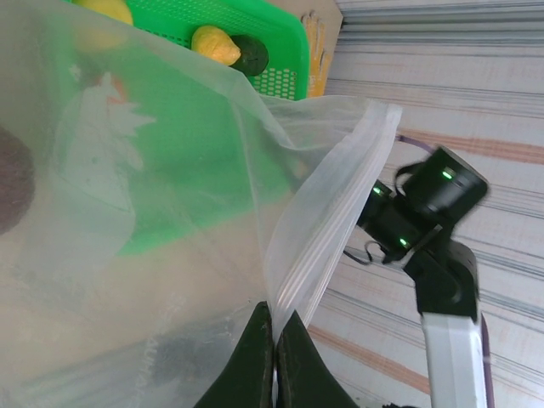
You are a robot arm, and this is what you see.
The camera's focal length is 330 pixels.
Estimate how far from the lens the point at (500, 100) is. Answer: Around 682 millimetres.
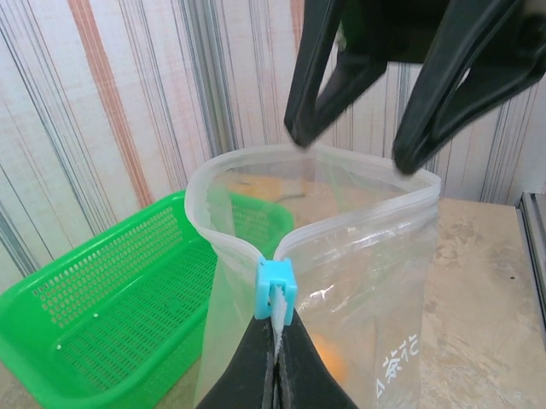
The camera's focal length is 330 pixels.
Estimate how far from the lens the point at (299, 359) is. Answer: Around 63 millimetres.
